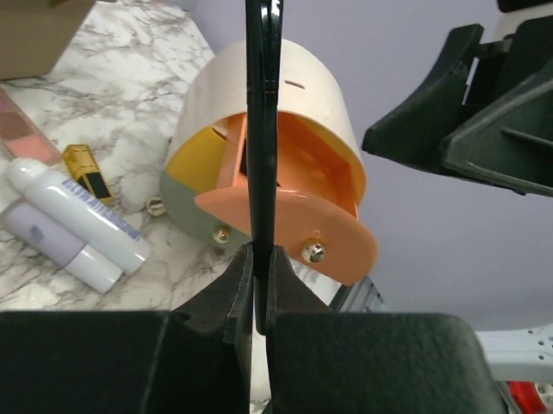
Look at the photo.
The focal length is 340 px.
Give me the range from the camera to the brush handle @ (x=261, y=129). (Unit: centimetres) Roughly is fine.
12
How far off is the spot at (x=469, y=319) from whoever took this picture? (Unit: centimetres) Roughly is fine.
73
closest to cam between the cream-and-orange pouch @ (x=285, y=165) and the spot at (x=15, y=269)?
spot at (x=15, y=269)
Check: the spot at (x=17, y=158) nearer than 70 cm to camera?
yes
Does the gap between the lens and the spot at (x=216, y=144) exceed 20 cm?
yes
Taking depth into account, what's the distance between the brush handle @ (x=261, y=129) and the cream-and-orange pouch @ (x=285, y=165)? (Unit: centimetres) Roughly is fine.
27
